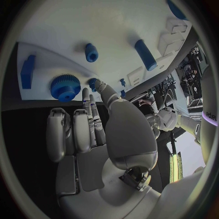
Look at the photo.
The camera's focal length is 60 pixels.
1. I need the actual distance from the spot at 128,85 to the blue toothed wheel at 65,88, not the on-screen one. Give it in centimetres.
That's roughly 23.6 centimeters.
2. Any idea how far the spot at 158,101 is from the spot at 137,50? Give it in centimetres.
Approximately 156.0 centimeters.
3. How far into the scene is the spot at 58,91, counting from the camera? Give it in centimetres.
Approximately 8.8 centimeters.
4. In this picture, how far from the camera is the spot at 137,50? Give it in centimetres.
Somewhere near 6.9 centimeters.
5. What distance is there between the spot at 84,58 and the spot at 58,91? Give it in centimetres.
6.8 centimeters or so.
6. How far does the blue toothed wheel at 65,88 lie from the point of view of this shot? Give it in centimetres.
Depth: 9.1 centimeters.
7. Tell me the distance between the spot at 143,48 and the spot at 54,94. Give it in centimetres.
About 15.7 centimeters, straight-line.
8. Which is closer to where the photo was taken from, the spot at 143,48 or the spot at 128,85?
Closer: the spot at 143,48
